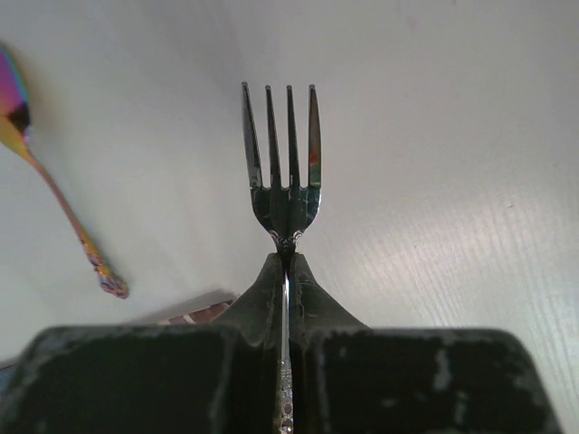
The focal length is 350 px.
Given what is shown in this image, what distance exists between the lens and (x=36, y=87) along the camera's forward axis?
0.601 feet

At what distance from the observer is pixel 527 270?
19.0 centimetres

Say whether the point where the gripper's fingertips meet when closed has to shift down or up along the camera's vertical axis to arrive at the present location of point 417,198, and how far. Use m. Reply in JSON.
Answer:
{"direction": "up", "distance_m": 0.028}

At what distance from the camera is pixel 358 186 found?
7.17 inches

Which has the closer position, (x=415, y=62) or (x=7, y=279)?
(x=415, y=62)

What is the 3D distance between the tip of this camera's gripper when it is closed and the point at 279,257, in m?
0.013

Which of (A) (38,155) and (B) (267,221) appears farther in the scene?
(A) (38,155)

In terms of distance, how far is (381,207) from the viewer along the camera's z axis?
186 millimetres

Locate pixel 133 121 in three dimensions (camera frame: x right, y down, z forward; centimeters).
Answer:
(-8.4, -5.1, 18.4)

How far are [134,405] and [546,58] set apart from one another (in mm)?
184

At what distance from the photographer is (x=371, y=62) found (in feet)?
0.507

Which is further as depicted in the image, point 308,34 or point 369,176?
point 369,176

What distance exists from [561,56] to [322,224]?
0.420 feet

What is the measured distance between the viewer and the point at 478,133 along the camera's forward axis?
161 millimetres

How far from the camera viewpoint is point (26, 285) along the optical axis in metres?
0.256

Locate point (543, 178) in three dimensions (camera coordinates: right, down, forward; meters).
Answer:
(0.120, -0.019, 0.166)

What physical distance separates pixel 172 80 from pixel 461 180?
5.92 inches

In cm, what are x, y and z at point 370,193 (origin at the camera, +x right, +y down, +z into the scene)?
(4.1, -1.2, 18.3)

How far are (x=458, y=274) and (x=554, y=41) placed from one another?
11.9cm

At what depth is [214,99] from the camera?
17.3 centimetres

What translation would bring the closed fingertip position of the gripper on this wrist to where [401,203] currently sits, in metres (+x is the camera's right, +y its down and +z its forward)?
(0.059, -0.026, 0.034)

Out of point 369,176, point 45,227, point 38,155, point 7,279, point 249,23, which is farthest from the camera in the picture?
point 7,279

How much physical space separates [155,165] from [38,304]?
6.51 inches

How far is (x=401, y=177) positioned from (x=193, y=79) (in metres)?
0.113

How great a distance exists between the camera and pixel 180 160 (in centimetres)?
19.1

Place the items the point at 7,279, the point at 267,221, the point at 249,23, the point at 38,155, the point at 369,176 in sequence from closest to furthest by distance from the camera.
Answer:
1. the point at 267,221
2. the point at 249,23
3. the point at 369,176
4. the point at 38,155
5. the point at 7,279

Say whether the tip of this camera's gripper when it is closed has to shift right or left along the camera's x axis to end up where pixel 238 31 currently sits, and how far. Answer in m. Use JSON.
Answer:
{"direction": "left", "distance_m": 0.022}
